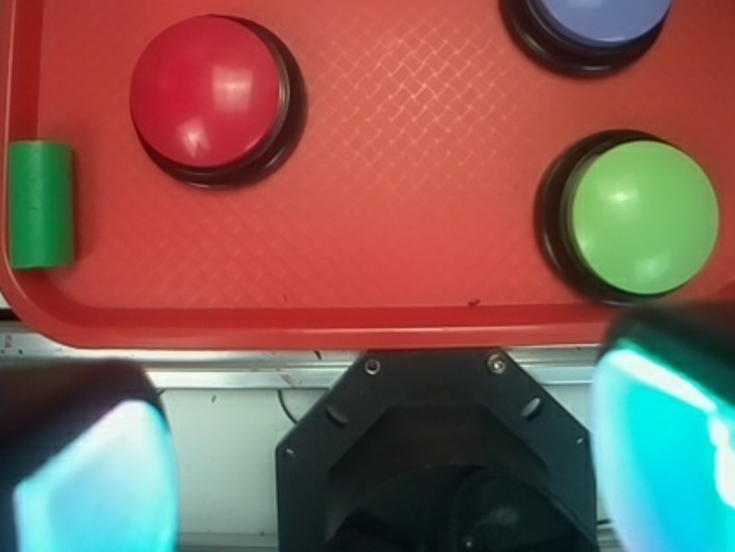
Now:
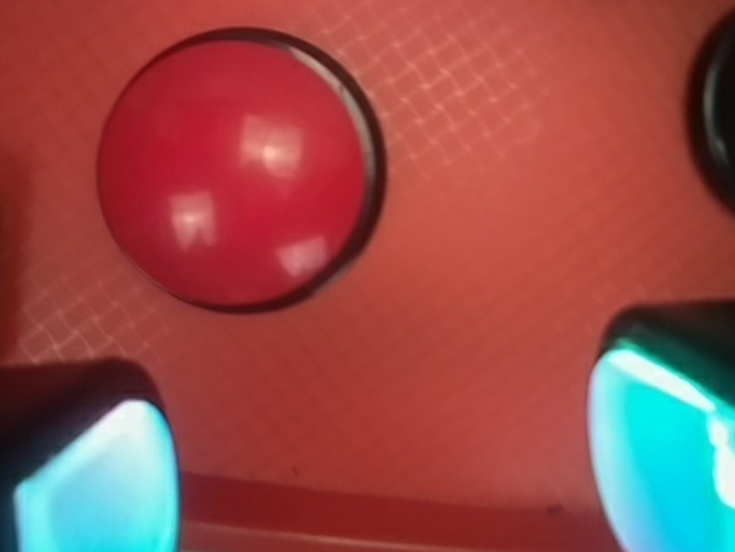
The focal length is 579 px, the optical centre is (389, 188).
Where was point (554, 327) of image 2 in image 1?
[441, 171]
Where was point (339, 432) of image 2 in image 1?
[309, 264]
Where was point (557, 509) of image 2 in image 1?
[476, 302]
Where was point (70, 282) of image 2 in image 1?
[126, 194]
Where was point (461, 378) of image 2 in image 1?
[384, 215]
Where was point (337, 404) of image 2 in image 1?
[305, 245]
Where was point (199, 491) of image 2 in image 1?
[224, 315]
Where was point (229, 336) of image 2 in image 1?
[228, 211]
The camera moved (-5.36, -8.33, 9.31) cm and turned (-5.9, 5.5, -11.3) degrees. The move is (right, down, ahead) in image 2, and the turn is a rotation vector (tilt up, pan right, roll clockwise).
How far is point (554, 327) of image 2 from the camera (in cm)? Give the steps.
In image 1: (441, 171)
Lens distortion: small
Without the rotation = (441, 171) rotated by (5.9, -5.5, 11.3) degrees = (394, 117)
Shift in y = 117 - 327 = -210 px
Pixels from centre = 117 - 188 = -71 px
Depth = (focal length · move down - pixels from centre · move ahead) / shift = (579 · (-8.33) - (-71) · 9.31) / (-210) = (-4823.07 - (-661.01)) / (-210) = -4162.06 / (-210) = 19.8 cm
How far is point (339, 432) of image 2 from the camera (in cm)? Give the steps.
In image 1: (309, 264)
Lens distortion: small
Without the rotation = (309, 264) rotated by (5.9, -5.5, 11.3) degrees = (245, 182)
Shift in y = 182 - 432 = -250 px
Pixels from centre = 182 - 188 = -6 px
Depth = (focal length · move down - pixels from centre · move ahead) / shift = (579 · (-8.33) - (-6) · 9.31) / (-250) = (-4823.07 - (-55.86)) / (-250) = -4767.21 / (-250) = 19.1 cm
